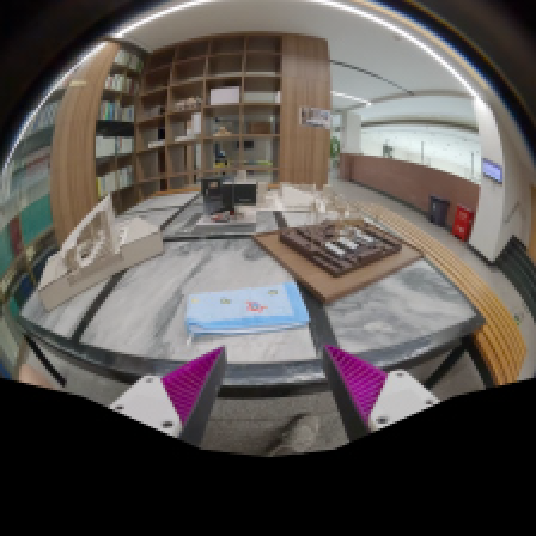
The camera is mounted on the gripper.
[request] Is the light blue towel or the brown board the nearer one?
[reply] the light blue towel
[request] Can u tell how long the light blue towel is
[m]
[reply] about 0.244 m
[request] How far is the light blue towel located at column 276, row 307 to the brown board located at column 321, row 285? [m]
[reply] about 0.153 m
